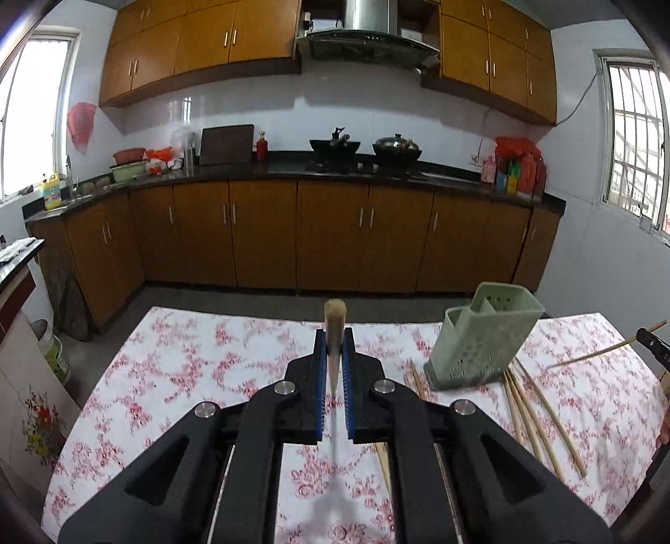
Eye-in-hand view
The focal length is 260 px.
1. Determine the distance from the spot at [181, 409] to the spot at [439, 389]. Answer in mm. Answer in a sentence.
They're about 347 mm apart.
2. Is the distance from the camera to the spot at [391, 142] greater than the distance to the spot at [439, 389]?
Yes
3. does the spot at [181, 409] sit closer to the lens than the spot at [480, 86] does
Yes
4. depth of the spot at [273, 216]
Answer in mm. Answer in a sentence.
It's roughly 1366 mm from the lens.
5. How far is the spot at [315, 144] from me, looking through this camera? Answer in mm. Tell me briefly.
Somewhere near 1402 mm.
6. how far away is the spot at [122, 187] from the camera in this shot
Answer in mm. Tell me briefly.
Somewhere near 1151 mm.
7. How far apart, point to point, are the spot at [122, 187] and the spot at [315, 144]? Answer in mm. Tell me briefly.
About 1265 mm, straight-line.
